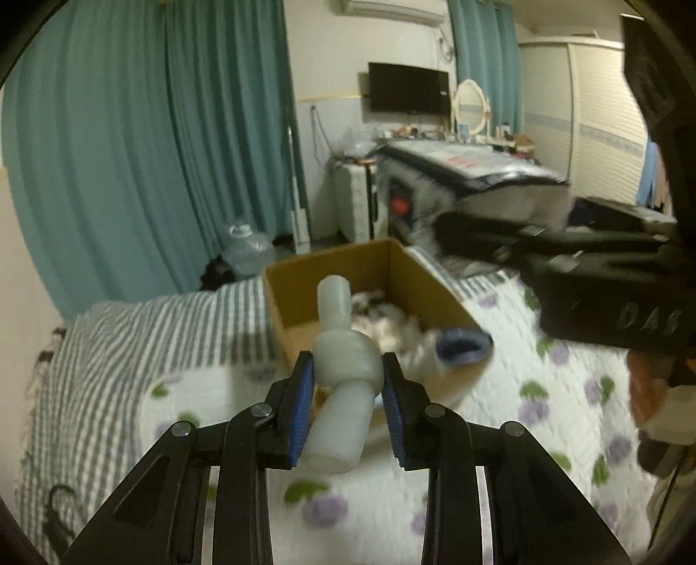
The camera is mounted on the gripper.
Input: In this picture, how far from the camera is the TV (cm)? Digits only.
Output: 158.9
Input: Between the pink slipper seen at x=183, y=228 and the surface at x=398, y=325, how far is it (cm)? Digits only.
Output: pink slipper not found
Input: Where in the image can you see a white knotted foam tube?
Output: x=344, y=370
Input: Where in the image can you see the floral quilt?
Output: x=544, y=391
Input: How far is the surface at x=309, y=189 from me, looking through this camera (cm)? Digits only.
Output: 196.9
